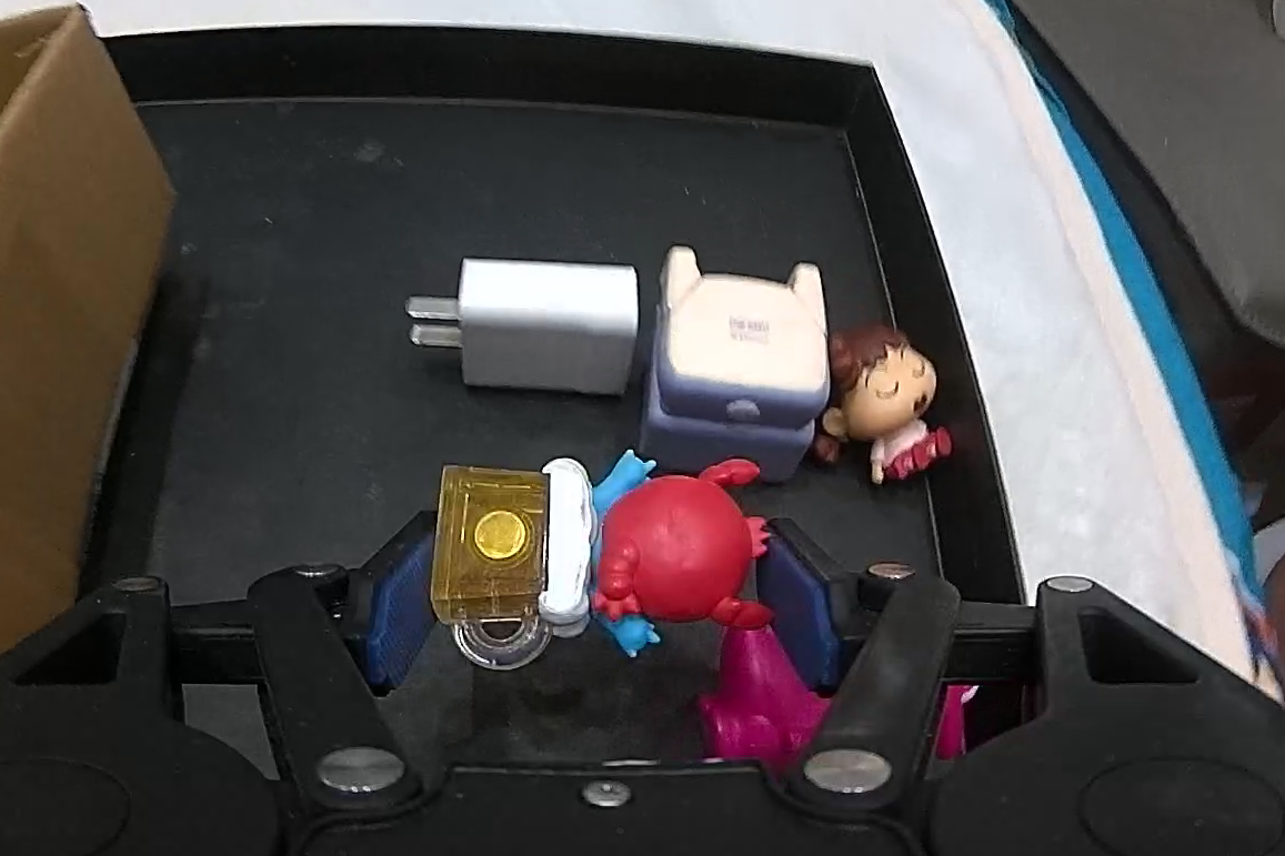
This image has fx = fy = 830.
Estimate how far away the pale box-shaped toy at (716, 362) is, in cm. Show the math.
True size ≈ 4.5 cm
Edges: (650, 353), (830, 378)
Size in pixels = √((830 - 650)² + (378 - 353)²) = 182 px
Depth = focal length · true size / size in pixels = 830 · 4.5 / 182 = 20.5 cm
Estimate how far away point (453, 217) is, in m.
0.28
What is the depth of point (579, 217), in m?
0.28
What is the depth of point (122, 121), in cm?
18.6
